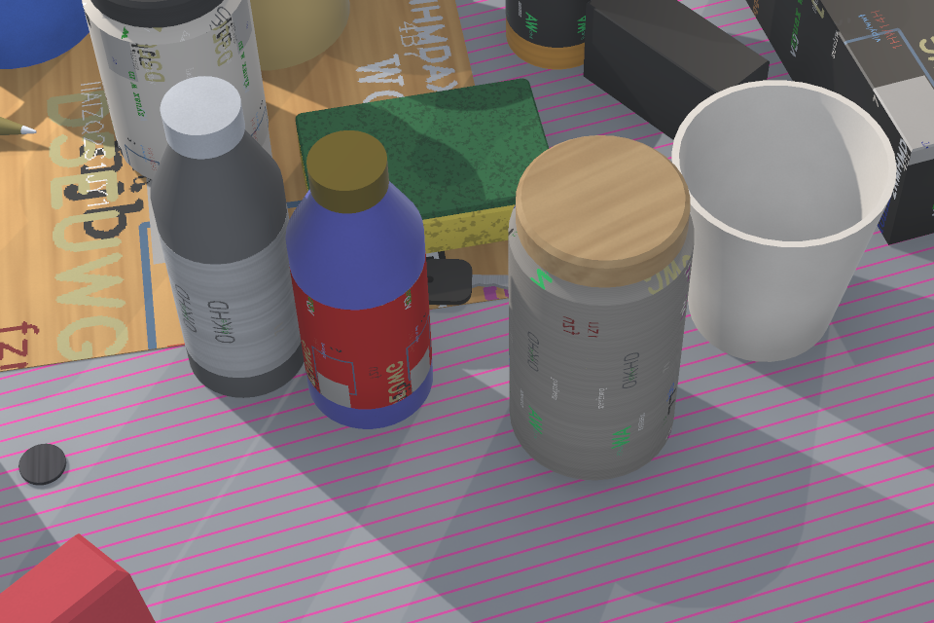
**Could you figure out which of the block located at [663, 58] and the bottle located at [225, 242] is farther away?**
block

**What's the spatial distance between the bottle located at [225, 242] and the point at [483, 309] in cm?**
15.0

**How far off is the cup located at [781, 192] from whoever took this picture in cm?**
82.3

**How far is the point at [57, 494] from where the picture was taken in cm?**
78.3

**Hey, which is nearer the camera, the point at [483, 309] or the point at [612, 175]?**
point at [612, 175]

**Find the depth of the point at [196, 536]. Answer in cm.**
76.9

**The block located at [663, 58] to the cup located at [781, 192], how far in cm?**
8.7

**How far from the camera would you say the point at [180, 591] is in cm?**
75.4

